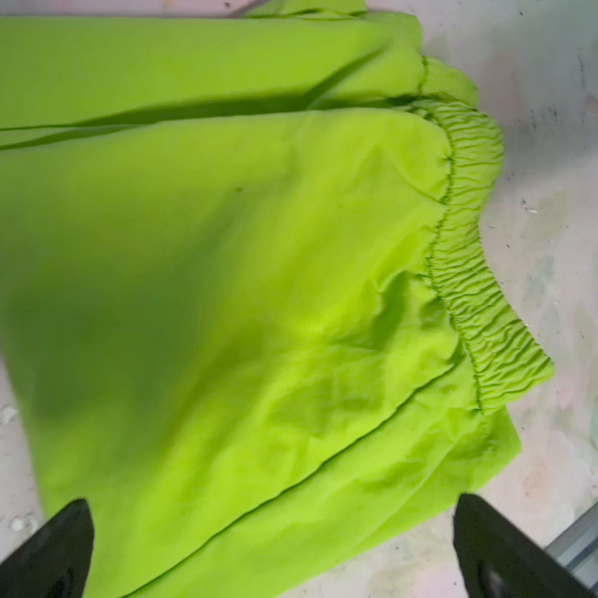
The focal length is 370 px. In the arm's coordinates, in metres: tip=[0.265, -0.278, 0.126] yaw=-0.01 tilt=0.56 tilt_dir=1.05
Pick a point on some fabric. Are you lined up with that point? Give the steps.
Fabric: at (215, 282)
Going straight down, the gripper lands at: (213, 410)
Gap right in the image ≈ -0.001 m
Gap up in the image ≈ 0.058 m
Image right, in the arm's axes = (cos(yaw), sin(yaw)) = (cos(-0.01), sin(-0.01)) = (1.000, -0.010)
Image up, in the arm's axes = (-sin(yaw), cos(yaw)) = (0.010, 1.000)
Move = gap right · image right + gap up · image up = -0.001 · (1.000, -0.010) + 0.058 · (0.010, 1.000) = (0.000, 0.058) m
Target = tip + move = (0.265, -0.278) + (0.000, 0.058) = (0.265, -0.220) m
Length of the move = √(0.000² + 0.058²) = 0.058 m
Lined up (within 0.02 m)? 0.058 ≥ 0.02, so no
